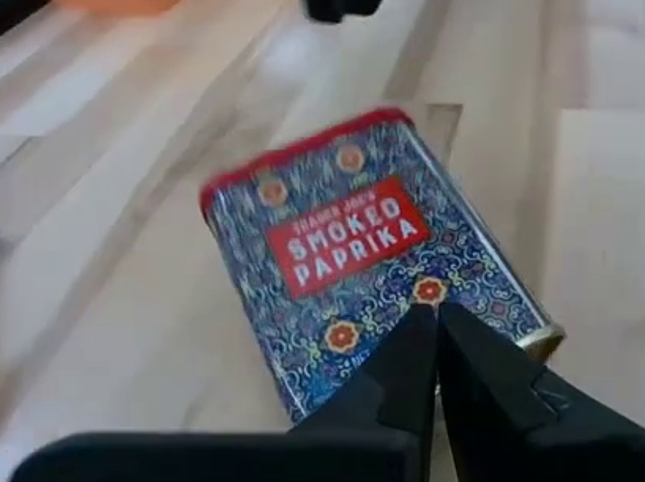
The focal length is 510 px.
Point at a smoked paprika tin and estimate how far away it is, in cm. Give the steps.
Position in the image: (366, 263)
Opposite edges: (252, 321), (482, 222)
Size in pixels = sqrt((482 - 252)**2 + (321 - 222)**2) = 250 px
Real size ~ 5.8 cm
Depth = focal length * real size / size in pixels = 510 * 5.8 / 250 = 11.8 cm
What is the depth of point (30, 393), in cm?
16.2
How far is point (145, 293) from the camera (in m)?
0.181
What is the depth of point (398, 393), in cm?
6.7
